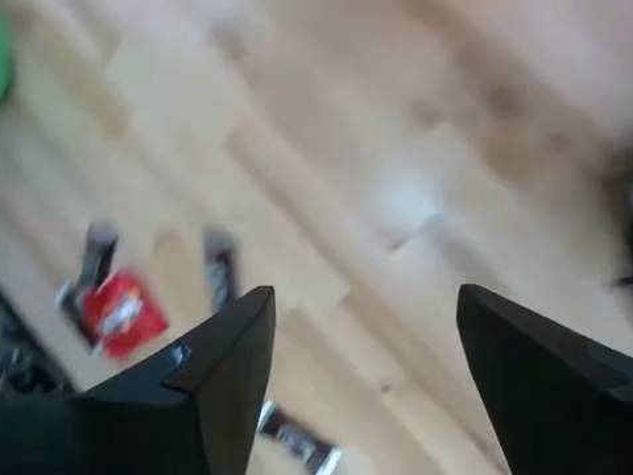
- How far is the spot at pixel (x=354, y=231) from where the picture was taken?
- 0.32 m
- How far from the camera would you say the spot at pixel (x=413, y=326) is?
- 0.31 m
- How far does the camera sit from the spot at pixel (x=180, y=63)?
- 0.35 m
